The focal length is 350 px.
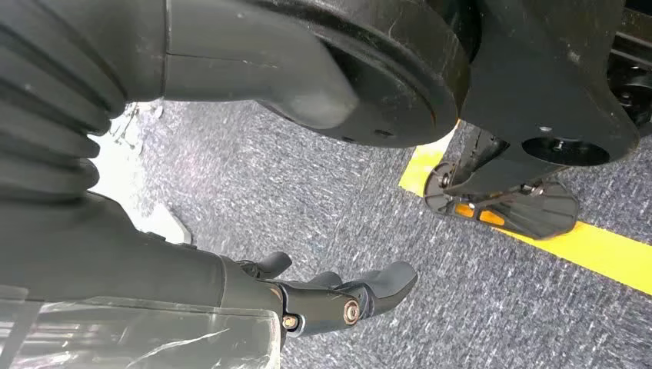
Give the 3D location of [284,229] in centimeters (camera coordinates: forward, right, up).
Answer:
(106.5, -12.8, -14.2)

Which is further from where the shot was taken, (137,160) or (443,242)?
(137,160)

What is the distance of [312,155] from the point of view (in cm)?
108.2

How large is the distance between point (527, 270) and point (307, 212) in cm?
59.1

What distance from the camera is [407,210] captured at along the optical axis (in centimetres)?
84.8

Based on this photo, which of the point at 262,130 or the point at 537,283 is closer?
the point at 537,283

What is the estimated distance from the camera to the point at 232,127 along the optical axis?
131.1cm

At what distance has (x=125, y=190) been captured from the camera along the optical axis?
5.117ft

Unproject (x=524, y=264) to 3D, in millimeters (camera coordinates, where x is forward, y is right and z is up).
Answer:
(648, 376, -153)

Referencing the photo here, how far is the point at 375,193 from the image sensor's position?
3.018 ft

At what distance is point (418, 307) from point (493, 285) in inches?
6.69

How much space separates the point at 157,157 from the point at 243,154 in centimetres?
50.3

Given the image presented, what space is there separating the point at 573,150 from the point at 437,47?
8.21 inches

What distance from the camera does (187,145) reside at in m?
1.41

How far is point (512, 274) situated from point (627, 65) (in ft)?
1.82

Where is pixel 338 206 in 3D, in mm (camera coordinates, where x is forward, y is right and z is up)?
(979, 35, -65)

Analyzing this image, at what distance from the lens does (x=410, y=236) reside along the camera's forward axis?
0.82m

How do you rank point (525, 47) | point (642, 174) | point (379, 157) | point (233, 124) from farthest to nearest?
point (233, 124) > point (379, 157) > point (642, 174) > point (525, 47)

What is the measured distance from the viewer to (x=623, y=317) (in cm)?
54.0

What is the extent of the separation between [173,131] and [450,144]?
45.62 inches

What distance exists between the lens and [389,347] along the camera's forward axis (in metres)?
0.78

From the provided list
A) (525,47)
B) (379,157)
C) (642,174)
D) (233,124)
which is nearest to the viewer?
(525,47)
